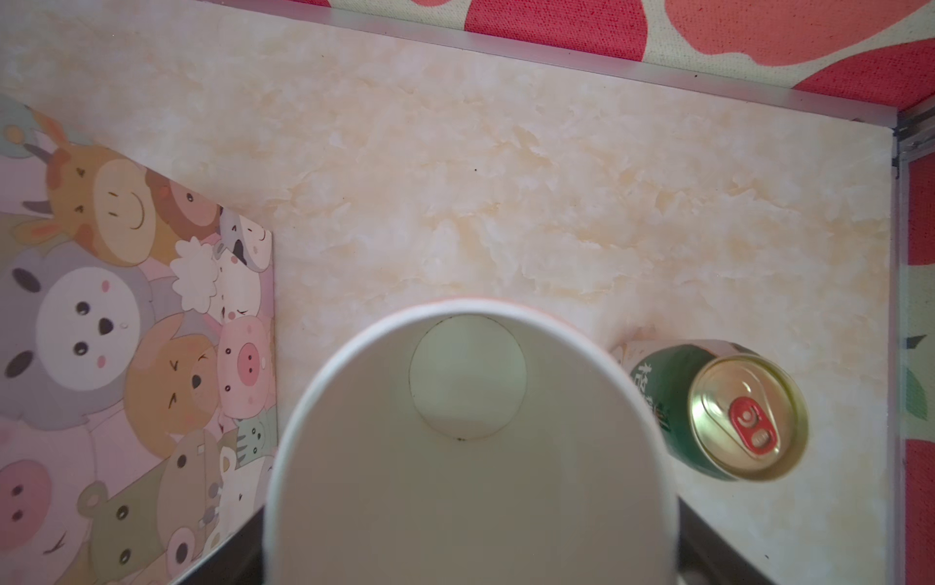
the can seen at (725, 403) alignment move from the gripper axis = Right 12.2 centimetres, down 3.2 centimetres.
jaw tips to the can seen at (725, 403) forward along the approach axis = 5.1 centimetres.
